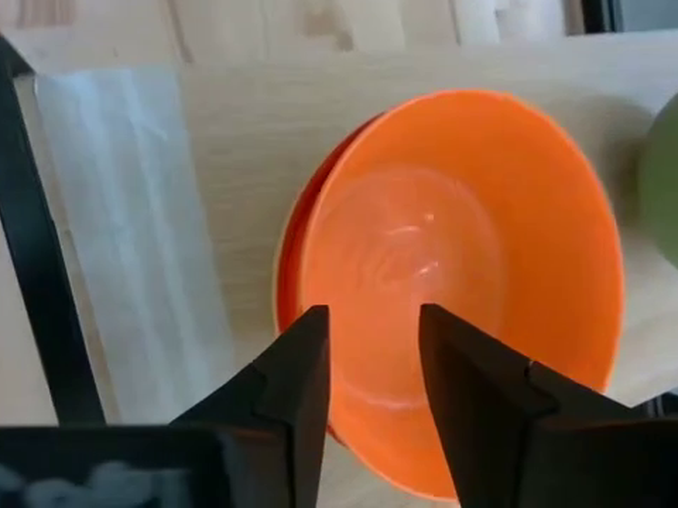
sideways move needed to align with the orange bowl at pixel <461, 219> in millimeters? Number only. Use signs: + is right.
35
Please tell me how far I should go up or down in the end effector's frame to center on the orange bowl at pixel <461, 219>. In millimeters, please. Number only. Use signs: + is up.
7
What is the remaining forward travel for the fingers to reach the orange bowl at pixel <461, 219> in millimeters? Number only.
74
